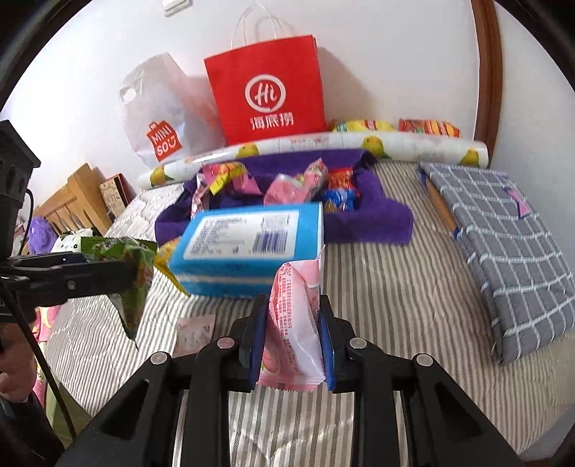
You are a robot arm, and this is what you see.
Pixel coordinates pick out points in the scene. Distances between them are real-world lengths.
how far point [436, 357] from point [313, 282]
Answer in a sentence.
distance from point [436, 357] to point [313, 282] is roughly 5.9 in

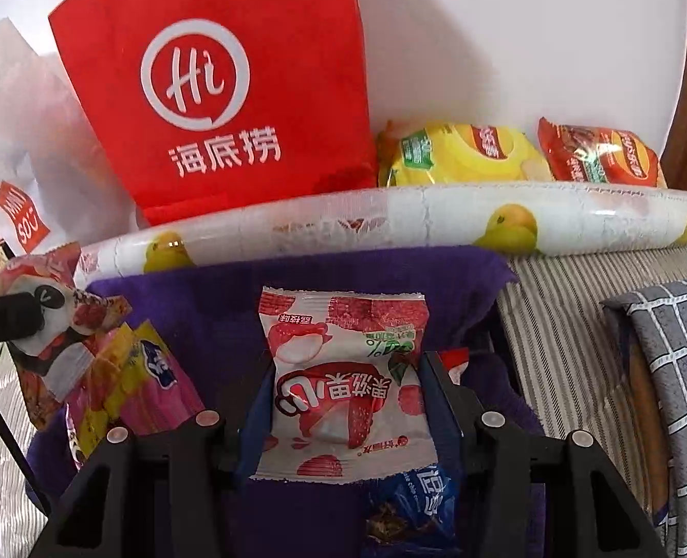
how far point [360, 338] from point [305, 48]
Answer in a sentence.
distance from point [360, 338] to point [305, 48] is roughly 6.6 in

